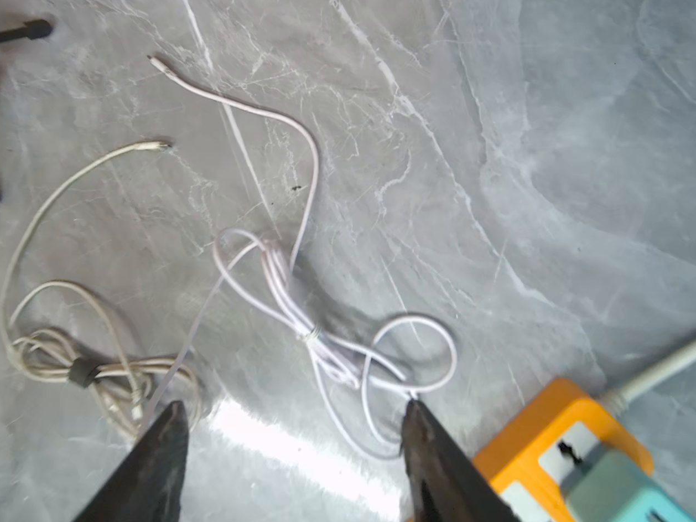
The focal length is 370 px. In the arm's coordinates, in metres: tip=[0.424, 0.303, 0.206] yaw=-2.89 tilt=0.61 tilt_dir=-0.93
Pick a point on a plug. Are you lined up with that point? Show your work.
Plug: at (626, 515)
Spot straight below the gripper: (362, 305)
Gap right in the picture ≈ 0.126 m
Gap up in the picture ≈ -0.073 m
Picture right, in the arm's axes = (cos(yaw), sin(yaw)) = (cos(-2.89), sin(-2.89)) = (-0.969, -0.249)
Picture up, in the arm's axes = (-sin(yaw), cos(yaw)) = (0.249, -0.969)
Move = gap right × picture right + gap up × picture up = 0.126 × (-0.969, -0.249) + (-0.073) × (0.249, -0.969) = (-0.140, 0.039) m
New position = tip + move = (0.424, 0.303) + (-0.140, 0.039) = (0.284, 0.342) m
Length of the move = √((-0.140)² + 0.039²) = 0.145 m
Lined up (within 0.02 m)? 0.145 ≥ 0.02, so no
